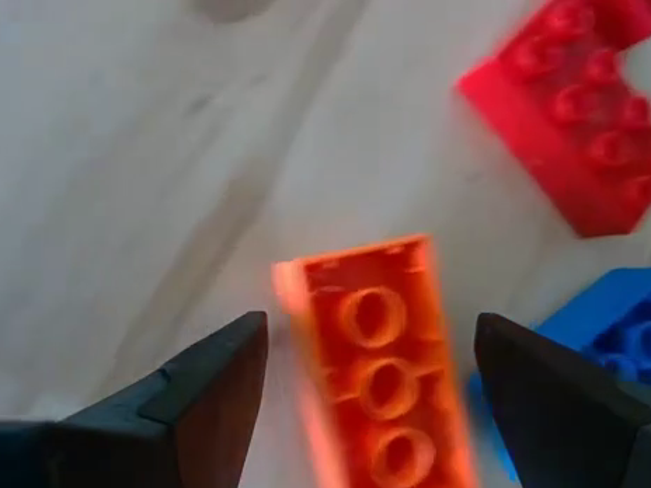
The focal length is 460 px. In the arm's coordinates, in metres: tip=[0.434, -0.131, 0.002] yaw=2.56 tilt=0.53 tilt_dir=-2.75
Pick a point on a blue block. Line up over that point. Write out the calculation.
Blue block: pixel (626, 323)
Where the gripper would land: (380, 336)
Gap right in the image ~ 0.070 m
Gap up in the image ~ 0.002 m
Image right, in the arm's axes = (cos(yaw), sin(yaw)) = (cos(2.56), sin(2.56)) = (-0.836, 0.549)
Image up, in the arm's axes = (-sin(yaw), cos(yaw)) = (-0.549, -0.836)
Move = gap right * image right + gap up * image up = 0.070 * (-0.836, 0.549) + 0.002 * (-0.549, -0.836) = (-0.060, 0.037) m
Target = tip + move = (0.434, -0.131) + (-0.060, 0.037) = (0.374, -0.094) m
Length of the move = sqrt((-0.060)**2 + 0.037**2) = 0.070 m
Lined up to begin with (within 0.02 m)? 0.070 >= 0.02, so no
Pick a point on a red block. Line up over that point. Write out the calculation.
Red block: pixel (574, 121)
Where the gripper would land: (380, 336)
Gap right in the image ~ 0.050 m
Gap up in the image ~ 0.055 m
Image right, in the arm's axes = (cos(yaw), sin(yaw)) = (cos(2.56), sin(2.56)) = (-0.836, 0.549)
Image up, in the arm's axes = (-sin(yaw), cos(yaw)) = (-0.549, -0.836)
Move = gap right * image right + gap up * image up = 0.050 * (-0.836, 0.549) + 0.055 * (-0.549, -0.836) = (-0.072, -0.019) m
Target = tip + move = (0.434, -0.131) + (-0.072, -0.019) = (0.362, -0.150) m
Length of the move = sqrt((-0.072)**2 + (-0.019)**2) = 0.074 m
Lined up to begin with (within 0.02 m)? 0.074 >= 0.02, so no
